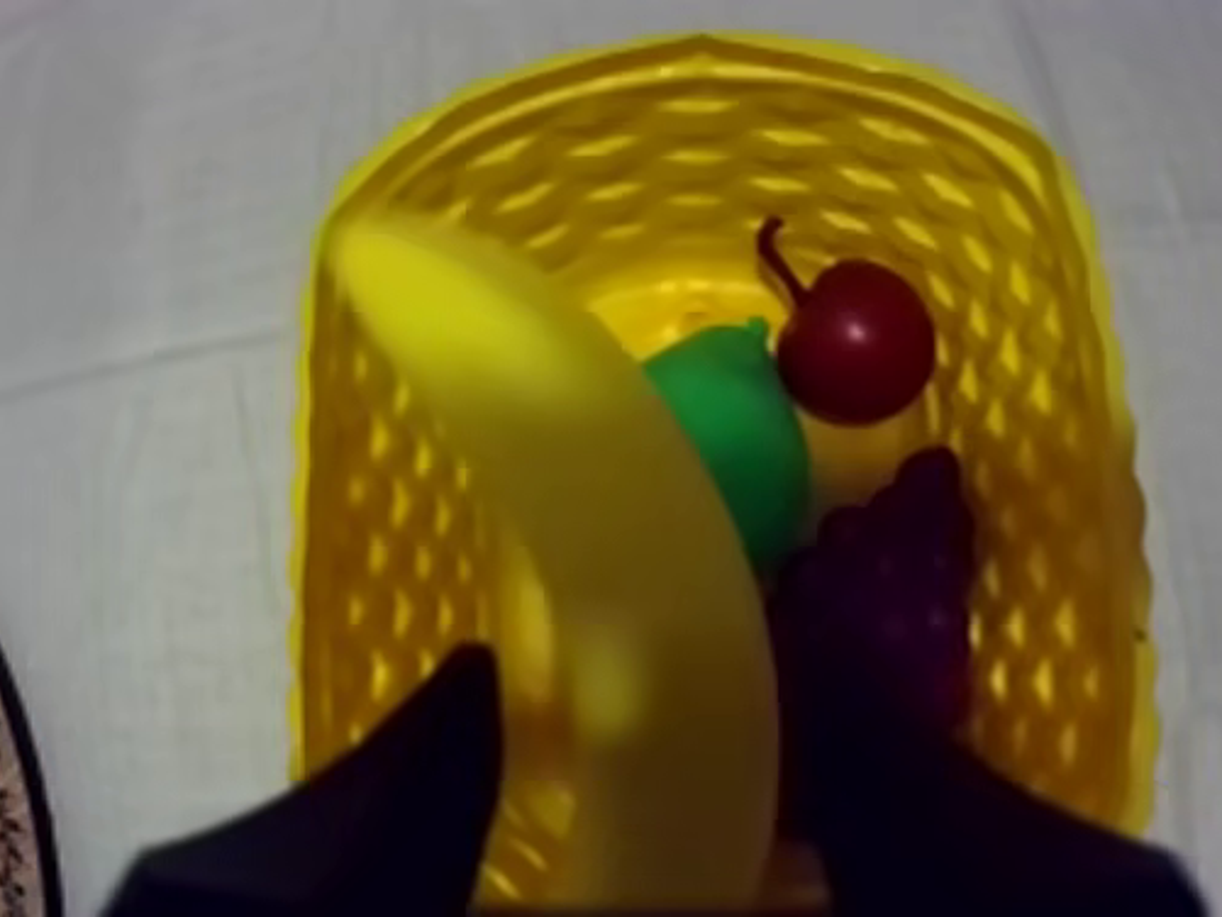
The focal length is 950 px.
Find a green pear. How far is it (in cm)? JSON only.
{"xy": [732, 428], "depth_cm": 23.3}
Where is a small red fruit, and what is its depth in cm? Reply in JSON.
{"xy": [854, 340], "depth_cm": 25.6}
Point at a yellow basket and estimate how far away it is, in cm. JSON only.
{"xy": [1015, 296], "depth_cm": 23.3}
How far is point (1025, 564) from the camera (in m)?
0.231
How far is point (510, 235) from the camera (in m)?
0.254
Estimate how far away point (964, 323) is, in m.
0.259
